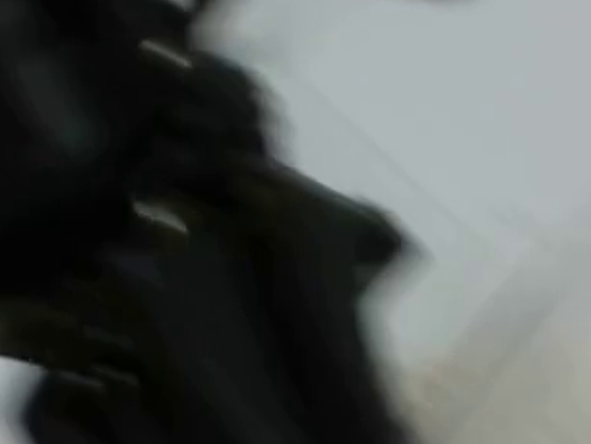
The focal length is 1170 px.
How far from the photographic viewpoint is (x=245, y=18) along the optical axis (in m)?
0.80

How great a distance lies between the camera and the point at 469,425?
44.7cm

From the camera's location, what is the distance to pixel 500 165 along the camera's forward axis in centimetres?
66.0

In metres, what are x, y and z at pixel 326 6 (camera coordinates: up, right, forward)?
(0.132, 0.018, 0.740)

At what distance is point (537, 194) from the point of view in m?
0.65

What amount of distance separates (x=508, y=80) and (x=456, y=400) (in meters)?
0.24

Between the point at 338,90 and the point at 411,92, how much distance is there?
6.2cm

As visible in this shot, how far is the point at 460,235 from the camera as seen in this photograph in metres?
0.54

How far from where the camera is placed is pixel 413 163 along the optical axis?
0.71m

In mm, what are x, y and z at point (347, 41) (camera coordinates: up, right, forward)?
(110, 31, 732)

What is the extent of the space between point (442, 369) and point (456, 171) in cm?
23.4

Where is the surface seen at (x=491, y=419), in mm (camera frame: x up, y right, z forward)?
(-74, 73, 446)

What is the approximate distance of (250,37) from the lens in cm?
80.1

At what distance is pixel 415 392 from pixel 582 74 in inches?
8.86

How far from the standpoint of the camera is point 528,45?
0.63 meters

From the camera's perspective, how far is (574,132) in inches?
24.49

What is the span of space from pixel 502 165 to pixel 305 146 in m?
0.12
